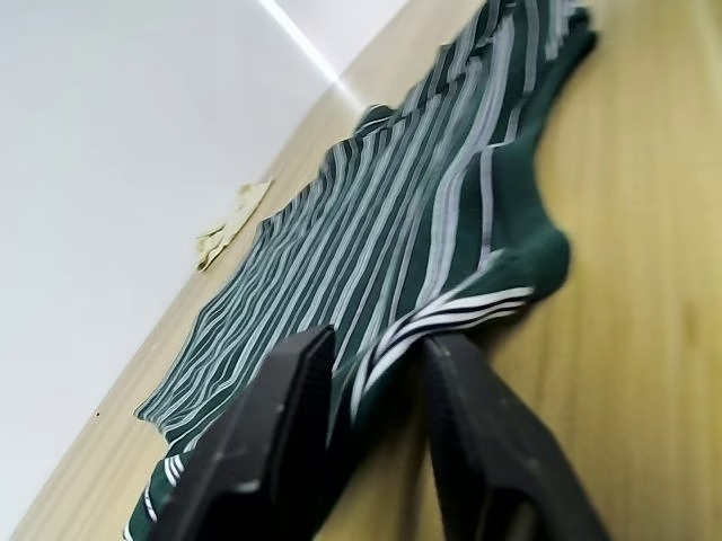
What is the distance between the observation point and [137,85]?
0.667m

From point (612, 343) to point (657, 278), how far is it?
20mm

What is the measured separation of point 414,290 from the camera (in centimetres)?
11.7

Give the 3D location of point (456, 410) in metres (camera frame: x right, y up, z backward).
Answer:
(0.016, -0.022, -0.062)

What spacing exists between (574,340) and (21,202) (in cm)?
79.3

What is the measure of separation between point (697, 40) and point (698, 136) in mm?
52

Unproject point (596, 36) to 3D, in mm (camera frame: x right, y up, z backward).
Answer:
(103, 115, -152)

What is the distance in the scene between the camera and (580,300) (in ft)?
0.309

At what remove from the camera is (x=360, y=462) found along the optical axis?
0.103 metres

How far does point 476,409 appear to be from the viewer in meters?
0.061

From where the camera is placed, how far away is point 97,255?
24.16 inches

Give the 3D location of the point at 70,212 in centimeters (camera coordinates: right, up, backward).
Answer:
(-51.5, 13.8, -59.4)

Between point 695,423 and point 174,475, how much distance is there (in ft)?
0.651

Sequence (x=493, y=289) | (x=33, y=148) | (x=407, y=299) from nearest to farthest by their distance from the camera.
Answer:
(x=493, y=289)
(x=407, y=299)
(x=33, y=148)

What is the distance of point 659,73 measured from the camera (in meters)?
0.120

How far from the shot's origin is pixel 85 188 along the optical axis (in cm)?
60.9

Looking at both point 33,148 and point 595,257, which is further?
point 33,148

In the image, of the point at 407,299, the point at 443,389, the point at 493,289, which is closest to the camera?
the point at 443,389

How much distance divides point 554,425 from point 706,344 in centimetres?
3.5

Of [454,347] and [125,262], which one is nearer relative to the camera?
[454,347]

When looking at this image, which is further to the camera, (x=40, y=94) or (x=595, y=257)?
(x=40, y=94)

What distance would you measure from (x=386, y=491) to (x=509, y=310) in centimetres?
6.5

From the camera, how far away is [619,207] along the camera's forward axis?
10.2 centimetres
